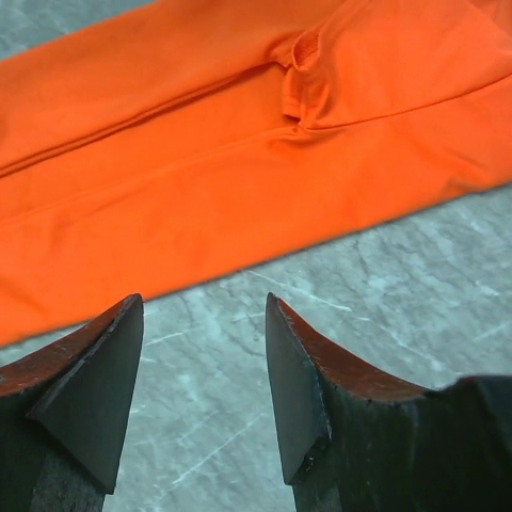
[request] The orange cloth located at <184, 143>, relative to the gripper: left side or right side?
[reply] left
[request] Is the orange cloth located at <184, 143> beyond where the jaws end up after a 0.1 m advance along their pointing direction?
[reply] yes
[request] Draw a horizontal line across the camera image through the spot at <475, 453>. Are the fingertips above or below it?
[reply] above
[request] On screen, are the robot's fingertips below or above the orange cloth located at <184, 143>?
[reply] below
